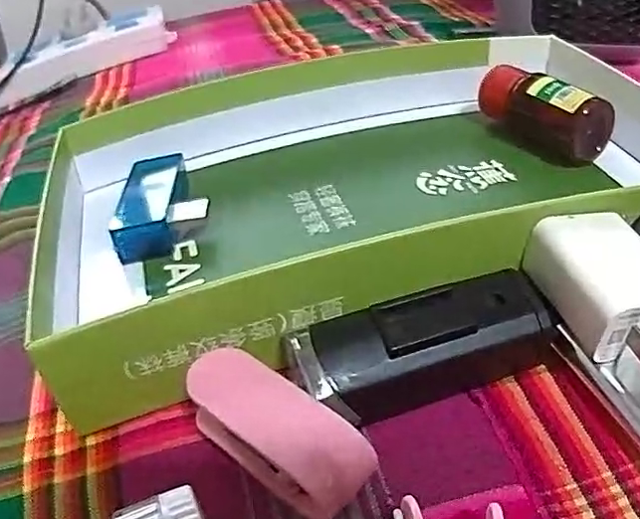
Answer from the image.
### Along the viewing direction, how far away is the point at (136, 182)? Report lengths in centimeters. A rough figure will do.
23 cm.

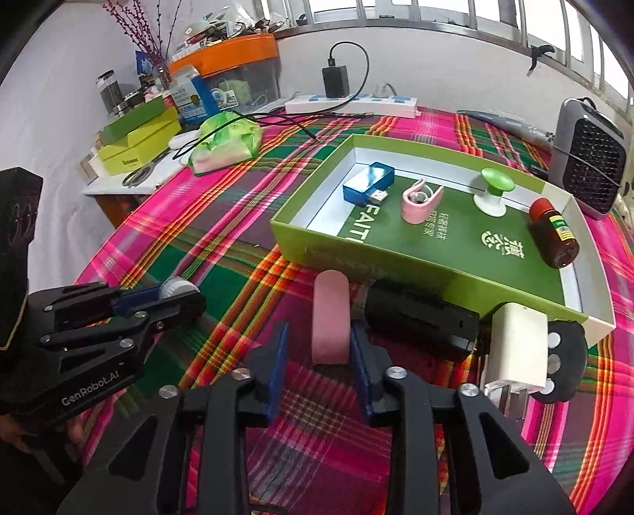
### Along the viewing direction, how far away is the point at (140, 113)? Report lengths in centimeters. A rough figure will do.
34 cm.

